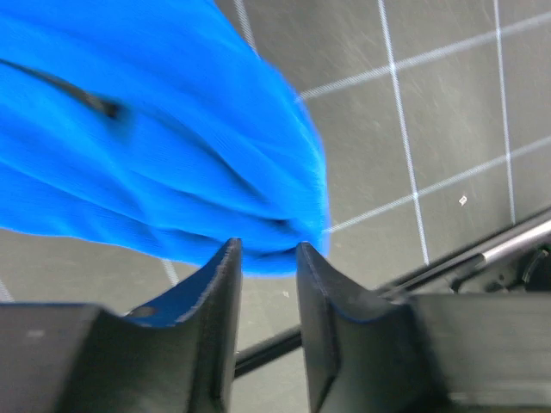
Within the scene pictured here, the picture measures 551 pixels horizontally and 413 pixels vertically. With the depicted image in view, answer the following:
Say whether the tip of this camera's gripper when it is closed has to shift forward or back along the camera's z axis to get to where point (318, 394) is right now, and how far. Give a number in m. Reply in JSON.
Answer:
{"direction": "back", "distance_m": 0.054}

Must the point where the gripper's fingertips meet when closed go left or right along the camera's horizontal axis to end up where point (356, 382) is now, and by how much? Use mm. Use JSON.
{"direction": "right", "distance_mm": 18}

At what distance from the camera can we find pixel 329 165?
26.6 cm

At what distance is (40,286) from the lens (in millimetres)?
227

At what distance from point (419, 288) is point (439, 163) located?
119 millimetres

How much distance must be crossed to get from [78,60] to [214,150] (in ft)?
0.309

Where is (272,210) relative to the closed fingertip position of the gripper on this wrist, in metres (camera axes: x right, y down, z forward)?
(0.001, -0.017, 0.078)

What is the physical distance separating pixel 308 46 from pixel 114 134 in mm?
146

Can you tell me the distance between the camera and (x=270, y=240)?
0.808ft

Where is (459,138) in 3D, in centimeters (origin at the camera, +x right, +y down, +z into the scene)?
(16.1, -6.1, 29.5)

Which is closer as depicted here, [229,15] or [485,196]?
[229,15]

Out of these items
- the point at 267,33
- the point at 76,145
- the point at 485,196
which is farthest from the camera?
the point at 485,196

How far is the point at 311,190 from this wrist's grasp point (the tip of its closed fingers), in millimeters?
88

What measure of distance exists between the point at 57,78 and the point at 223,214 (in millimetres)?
130

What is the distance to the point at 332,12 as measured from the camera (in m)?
0.240

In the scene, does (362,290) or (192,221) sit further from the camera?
(192,221)

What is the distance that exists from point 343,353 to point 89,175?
0.205 m

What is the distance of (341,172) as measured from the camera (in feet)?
0.887

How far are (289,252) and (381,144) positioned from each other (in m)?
0.115

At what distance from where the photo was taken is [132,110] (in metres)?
0.215

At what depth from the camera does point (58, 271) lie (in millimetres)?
228

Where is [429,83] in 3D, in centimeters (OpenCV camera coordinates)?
(12.5, -10.2, 27.4)

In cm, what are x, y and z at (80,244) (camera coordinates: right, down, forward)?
(-13.3, 2.5, 22.8)

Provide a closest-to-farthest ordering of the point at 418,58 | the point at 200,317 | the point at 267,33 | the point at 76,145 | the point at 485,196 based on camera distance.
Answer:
the point at 200,317
the point at 76,145
the point at 267,33
the point at 418,58
the point at 485,196

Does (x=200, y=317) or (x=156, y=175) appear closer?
(x=200, y=317)

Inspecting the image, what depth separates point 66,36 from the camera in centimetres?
19.3

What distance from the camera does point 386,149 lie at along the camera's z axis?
0.277m
